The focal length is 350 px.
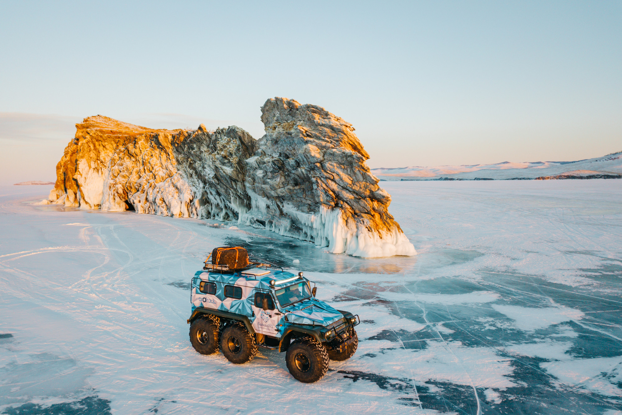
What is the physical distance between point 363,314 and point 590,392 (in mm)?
7237

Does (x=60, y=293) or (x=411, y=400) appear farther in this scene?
(x=60, y=293)

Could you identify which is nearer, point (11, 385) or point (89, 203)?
point (11, 385)

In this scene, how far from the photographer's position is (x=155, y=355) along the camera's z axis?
1022 cm

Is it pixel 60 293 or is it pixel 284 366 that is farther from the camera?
pixel 60 293

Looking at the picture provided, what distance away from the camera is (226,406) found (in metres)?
7.82

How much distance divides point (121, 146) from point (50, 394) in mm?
60033

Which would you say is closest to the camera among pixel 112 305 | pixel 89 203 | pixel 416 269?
pixel 112 305

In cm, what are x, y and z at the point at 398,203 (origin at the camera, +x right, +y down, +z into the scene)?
(1476, -60, 5844)

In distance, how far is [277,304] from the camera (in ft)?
29.1

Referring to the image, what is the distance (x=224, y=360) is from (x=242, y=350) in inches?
36.9

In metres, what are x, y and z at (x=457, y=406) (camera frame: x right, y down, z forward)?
(3.33, 4.53, 7.86)

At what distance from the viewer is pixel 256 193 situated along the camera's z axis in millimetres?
38219

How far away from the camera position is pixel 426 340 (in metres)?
11.6

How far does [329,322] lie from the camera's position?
28.0 feet

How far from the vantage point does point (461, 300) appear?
1597 centimetres

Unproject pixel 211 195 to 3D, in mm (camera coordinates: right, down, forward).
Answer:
(-13611, -1645, 47469)

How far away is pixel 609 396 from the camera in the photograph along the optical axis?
27.5ft

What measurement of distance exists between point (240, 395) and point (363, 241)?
19.2 m

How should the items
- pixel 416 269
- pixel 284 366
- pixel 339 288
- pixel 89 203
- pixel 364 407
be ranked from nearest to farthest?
pixel 364 407 → pixel 284 366 → pixel 339 288 → pixel 416 269 → pixel 89 203

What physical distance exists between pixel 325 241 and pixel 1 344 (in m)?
21.7

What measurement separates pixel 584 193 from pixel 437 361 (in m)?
63.7

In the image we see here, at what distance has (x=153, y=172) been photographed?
179 ft
